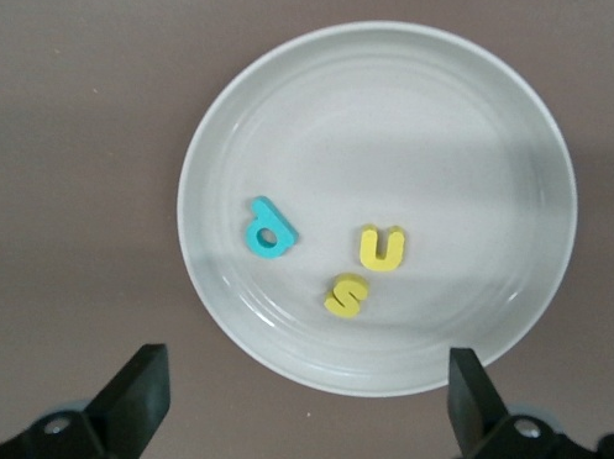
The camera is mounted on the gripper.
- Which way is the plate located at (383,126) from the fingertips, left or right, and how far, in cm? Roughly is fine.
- 3 cm right.
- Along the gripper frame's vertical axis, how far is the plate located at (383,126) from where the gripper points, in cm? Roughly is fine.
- It's 8 cm up in the gripper's frame.
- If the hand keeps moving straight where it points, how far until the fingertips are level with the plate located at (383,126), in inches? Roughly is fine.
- 4 in ahead.
